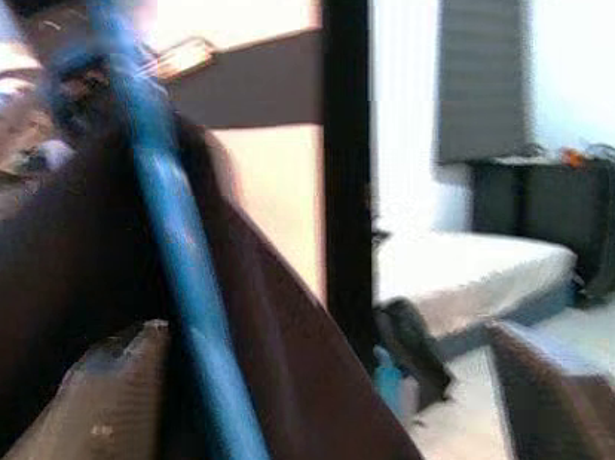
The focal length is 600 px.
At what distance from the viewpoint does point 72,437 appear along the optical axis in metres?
0.07

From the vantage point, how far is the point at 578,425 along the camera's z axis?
0.250 ft

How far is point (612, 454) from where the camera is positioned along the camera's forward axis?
0.07 metres

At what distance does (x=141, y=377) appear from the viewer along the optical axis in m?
0.08

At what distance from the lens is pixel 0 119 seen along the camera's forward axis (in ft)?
1.14

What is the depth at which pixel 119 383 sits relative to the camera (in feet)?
0.26
